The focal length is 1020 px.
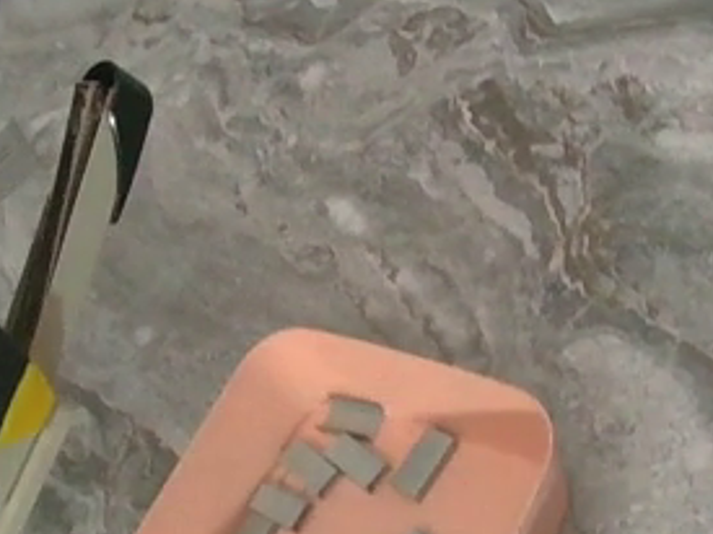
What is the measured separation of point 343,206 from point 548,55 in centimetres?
12.1

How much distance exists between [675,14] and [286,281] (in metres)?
0.215

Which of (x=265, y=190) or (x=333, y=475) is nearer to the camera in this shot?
(x=333, y=475)

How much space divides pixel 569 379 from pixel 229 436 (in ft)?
0.423

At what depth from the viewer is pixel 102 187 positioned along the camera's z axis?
0.391 metres

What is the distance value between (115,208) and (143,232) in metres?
0.136

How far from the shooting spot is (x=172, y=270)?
50.8cm

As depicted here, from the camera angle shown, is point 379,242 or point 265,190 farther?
point 265,190

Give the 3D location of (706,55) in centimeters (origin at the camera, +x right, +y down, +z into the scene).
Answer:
(15.0, -9.2, 44.4)

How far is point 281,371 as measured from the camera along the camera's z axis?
0.399m

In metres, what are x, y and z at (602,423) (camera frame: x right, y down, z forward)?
(0.086, 0.055, 0.363)

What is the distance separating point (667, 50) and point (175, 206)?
25.8cm

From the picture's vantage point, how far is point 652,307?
0.382m

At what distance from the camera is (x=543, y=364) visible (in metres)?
0.387

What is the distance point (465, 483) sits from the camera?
1.208 ft

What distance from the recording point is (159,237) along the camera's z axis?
52.8cm

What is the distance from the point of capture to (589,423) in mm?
365

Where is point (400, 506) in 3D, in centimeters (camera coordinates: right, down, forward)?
(1.6, 8.7, 37.4)

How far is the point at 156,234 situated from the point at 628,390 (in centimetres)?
26.7

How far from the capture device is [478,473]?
0.368 m

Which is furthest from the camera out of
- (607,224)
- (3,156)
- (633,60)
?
(633,60)

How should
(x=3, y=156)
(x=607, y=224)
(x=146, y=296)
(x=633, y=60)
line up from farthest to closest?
1. (x=146, y=296)
2. (x=633, y=60)
3. (x=607, y=224)
4. (x=3, y=156)

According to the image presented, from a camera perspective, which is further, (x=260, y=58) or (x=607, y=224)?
(x=260, y=58)
